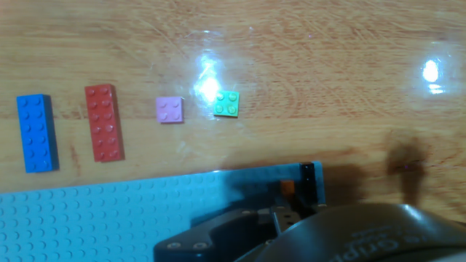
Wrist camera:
the blue brick @ (34, 104) actual length (centimeters): 4.8
the small pink brick @ (169, 105) real width (centimeters): 1.7
the green brick @ (227, 99) width (centimeters): 1.5
